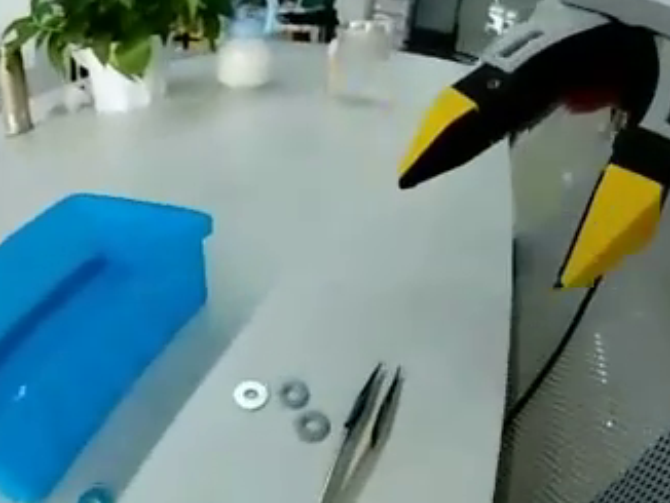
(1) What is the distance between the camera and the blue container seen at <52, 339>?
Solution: Approximately 8.3 inches.
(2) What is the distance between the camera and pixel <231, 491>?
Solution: Approximately 6.0 inches.
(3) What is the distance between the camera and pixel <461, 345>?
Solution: Approximately 9.2 inches.
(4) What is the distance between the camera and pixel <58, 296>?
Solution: Approximately 9.5 inches.
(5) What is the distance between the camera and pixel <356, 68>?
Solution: Approximately 25.0 inches.
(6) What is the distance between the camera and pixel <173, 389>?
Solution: Approximately 7.6 inches.
